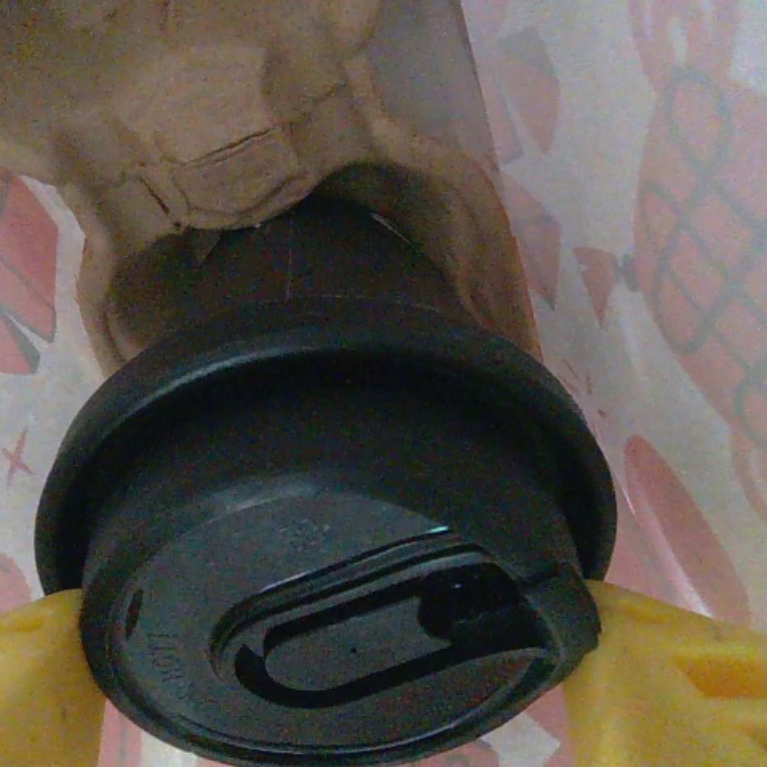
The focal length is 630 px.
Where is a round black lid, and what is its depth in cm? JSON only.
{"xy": [328, 512], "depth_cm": 6.7}
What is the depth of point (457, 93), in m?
0.16
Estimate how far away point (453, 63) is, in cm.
15.4
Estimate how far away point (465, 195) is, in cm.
13.4
